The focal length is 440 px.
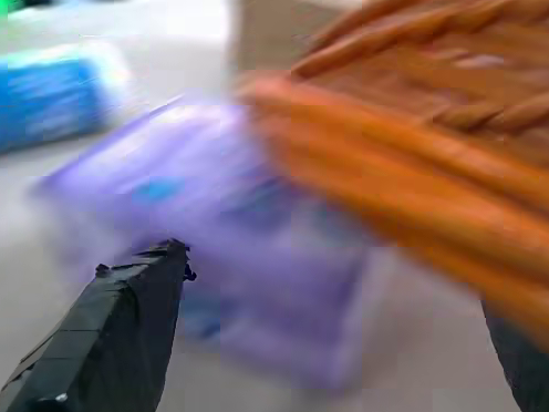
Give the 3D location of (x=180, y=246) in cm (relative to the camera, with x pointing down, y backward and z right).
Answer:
(0.9, -9.7, -2.1)

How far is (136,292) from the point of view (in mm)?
72

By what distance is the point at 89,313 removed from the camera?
64mm

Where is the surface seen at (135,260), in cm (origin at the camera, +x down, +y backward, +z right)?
(1.1, -8.5, -2.7)

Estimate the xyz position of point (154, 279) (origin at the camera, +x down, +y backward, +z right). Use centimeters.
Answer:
(1.4, -8.1, -2.2)

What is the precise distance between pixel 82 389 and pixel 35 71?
0.240 meters

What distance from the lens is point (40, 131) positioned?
0.256m

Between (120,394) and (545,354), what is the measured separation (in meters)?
0.070

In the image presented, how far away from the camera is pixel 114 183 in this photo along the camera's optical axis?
121 mm

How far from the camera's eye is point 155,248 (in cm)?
9.4

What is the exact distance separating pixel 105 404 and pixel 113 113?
248mm

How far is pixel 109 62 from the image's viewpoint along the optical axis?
266 millimetres

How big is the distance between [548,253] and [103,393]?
0.213 feet

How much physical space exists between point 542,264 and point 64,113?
10.40 inches

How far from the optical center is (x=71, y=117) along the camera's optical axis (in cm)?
26.3

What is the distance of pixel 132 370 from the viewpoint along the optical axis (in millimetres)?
68

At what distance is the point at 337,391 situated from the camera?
0.449ft
